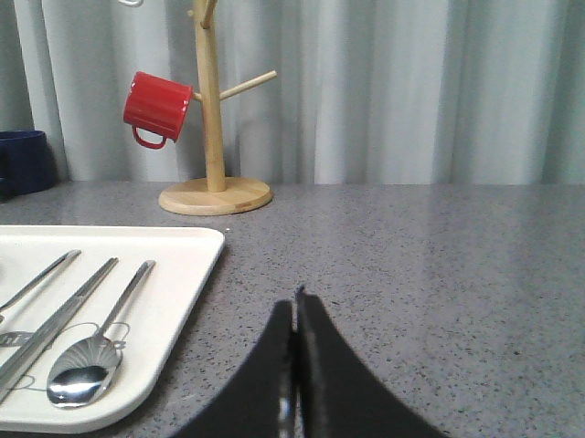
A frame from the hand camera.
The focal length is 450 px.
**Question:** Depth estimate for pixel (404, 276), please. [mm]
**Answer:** 391

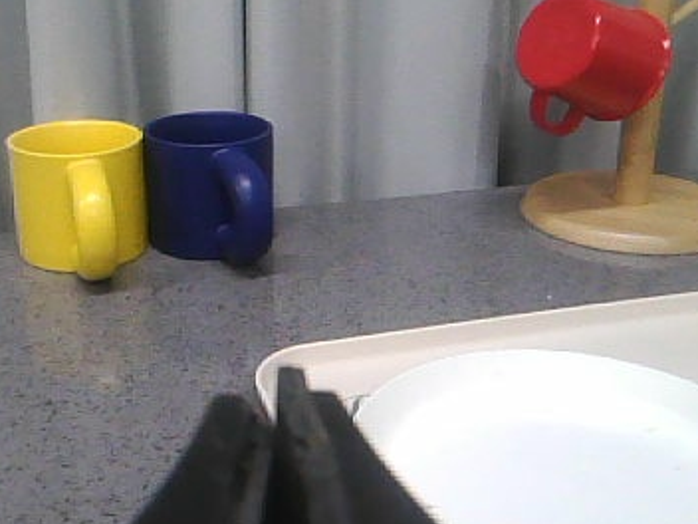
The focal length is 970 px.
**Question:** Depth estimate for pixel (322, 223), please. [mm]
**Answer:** 710

